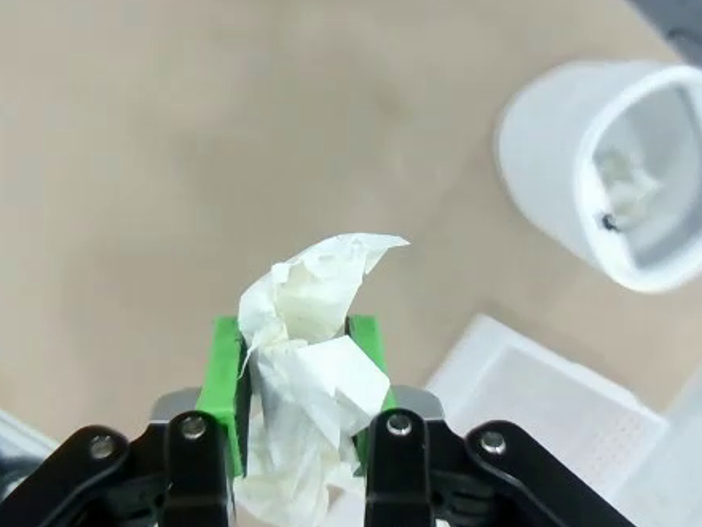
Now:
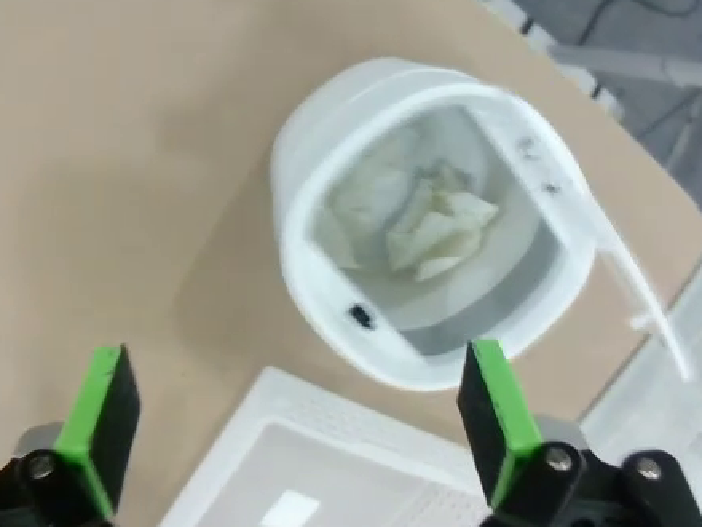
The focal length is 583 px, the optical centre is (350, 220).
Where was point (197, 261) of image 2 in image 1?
[433, 220]
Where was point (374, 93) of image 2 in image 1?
[620, 75]
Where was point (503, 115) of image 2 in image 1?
out of view
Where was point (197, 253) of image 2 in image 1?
[434, 213]
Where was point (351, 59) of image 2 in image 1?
[557, 63]
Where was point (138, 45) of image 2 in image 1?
[402, 40]
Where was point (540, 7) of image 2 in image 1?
hidden
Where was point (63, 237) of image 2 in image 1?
[320, 197]
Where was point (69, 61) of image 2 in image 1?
[343, 47]
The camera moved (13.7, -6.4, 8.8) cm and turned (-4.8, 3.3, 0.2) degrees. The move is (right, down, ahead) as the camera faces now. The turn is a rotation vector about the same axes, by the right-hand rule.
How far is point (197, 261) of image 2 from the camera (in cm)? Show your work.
Match in image 1: (433, 220)
Lens distortion: small
Without the rotation = (433, 220) rotated by (4.8, -3.3, -0.2) degrees = (399, 171)
Disparity in x = 399 - 197 = 202 px
Pixels from centre = 399 - 350 = 49 px
Depth = (focal length · move right - pixels from centre · move ahead) / disparity = (583 · 13.7 - 49 · 8.8) / 202 = (7987.1 - 431.2) / 202 = 7555.9 / 202 = 37.4 cm
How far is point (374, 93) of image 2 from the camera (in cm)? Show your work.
Match in image 1: (620, 75)
Lens distortion: too large to triangulate
Depth by eye ≈ 23.8 cm
